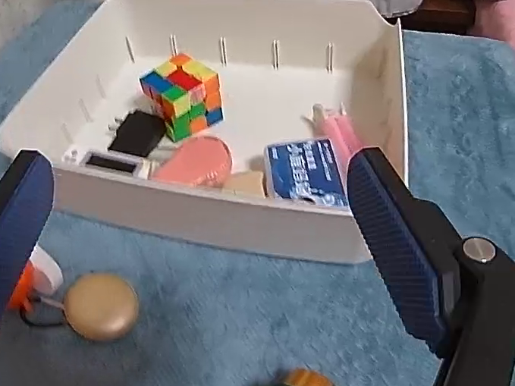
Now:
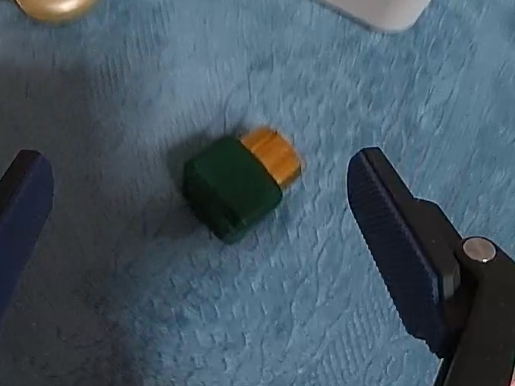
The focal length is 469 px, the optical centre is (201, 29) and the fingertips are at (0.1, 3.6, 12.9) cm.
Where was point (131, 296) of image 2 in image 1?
out of view
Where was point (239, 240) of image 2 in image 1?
out of view
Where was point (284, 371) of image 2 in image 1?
out of view
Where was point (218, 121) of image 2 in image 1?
[263, 372]
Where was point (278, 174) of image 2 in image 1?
out of view
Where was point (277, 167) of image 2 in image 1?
out of view
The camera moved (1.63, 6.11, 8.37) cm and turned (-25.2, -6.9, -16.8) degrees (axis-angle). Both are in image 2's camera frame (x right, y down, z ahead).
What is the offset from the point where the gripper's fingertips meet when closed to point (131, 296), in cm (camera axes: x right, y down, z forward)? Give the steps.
In image 1: out of view, so can't triangulate
Depth ≈ 17.9 cm
Right of the camera ≈ -3.1 cm
Down from the camera ≈ 11.6 cm
Offset = (right, down, depth) - fingertips = (-3.1, 11.6, 17.9) - (0.1, 3.6, 12.9) = (-3.2, 8.0, 5.0) cm
Is that point where the fingertips would close? no
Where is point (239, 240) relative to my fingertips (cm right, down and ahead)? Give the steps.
In image 1: out of view, so can't triangulate
Depth ≈ 19.0 cm
Right of the camera ≈ 1.6 cm
Down from the camera ≈ 9.2 cm
Offset = (right, down, depth) - fingertips = (1.6, 9.2, 19.0) - (0.1, 3.6, 12.9) = (1.5, 5.6, 6.1) cm
Is that point where the fingertips would close? no
